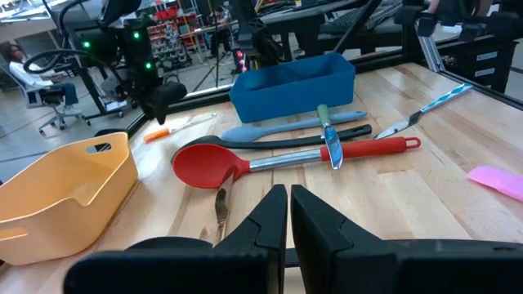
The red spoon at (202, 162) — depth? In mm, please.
382
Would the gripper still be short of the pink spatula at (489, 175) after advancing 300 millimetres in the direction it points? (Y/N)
N
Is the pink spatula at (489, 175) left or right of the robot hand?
right
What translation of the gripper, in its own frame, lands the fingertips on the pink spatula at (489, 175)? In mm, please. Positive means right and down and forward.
(227, 66, 155)
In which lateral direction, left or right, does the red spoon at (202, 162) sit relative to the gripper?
left
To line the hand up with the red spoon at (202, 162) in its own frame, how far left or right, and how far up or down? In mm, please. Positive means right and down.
(-100, 92)
